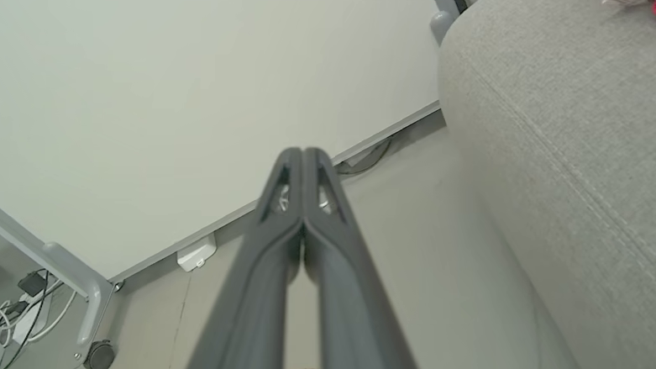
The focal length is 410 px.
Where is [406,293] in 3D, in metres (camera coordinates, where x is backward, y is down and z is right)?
(-0.672, 0.170, 0.120)

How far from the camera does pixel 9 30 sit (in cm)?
63.0

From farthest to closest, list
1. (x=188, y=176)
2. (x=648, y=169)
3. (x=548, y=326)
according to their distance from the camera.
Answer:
(x=188, y=176) > (x=548, y=326) > (x=648, y=169)

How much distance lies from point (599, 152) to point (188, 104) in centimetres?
67.7

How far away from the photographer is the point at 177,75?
71.9 centimetres

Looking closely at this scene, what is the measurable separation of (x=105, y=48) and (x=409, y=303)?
2.164 feet

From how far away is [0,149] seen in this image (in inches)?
29.90

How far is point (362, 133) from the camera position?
848 mm

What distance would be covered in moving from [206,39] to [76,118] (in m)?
0.299

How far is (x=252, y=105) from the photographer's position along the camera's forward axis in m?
0.778

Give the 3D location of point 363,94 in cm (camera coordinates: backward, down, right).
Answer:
(-79.5, -17.6, 6.7)

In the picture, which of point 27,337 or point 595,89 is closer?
point 595,89

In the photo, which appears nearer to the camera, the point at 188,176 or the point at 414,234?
the point at 414,234

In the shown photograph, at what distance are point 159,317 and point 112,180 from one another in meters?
0.332

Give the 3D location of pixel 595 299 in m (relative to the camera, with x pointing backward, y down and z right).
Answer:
(-0.245, 0.065, 0.151)

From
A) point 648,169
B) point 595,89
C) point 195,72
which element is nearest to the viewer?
point 648,169

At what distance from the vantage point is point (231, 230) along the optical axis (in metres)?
1.034

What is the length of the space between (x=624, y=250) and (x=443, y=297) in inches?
17.22

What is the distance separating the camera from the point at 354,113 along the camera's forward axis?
2.685 ft

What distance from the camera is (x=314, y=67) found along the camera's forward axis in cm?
74.7

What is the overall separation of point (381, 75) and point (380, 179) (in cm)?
22.5

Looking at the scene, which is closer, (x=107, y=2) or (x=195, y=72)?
(x=107, y=2)

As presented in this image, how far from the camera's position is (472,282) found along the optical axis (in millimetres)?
631
